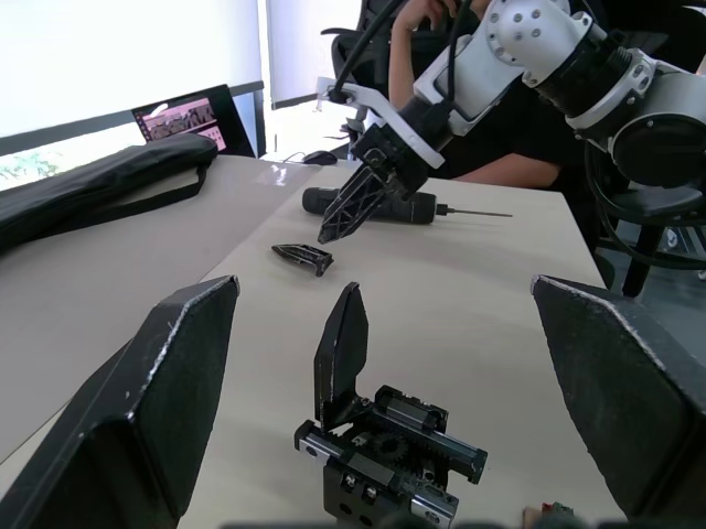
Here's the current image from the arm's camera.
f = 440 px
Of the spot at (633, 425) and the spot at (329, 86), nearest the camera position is the spot at (633, 425).
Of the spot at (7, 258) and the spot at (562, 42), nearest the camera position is the spot at (562, 42).
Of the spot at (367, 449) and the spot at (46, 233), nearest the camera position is the spot at (367, 449).
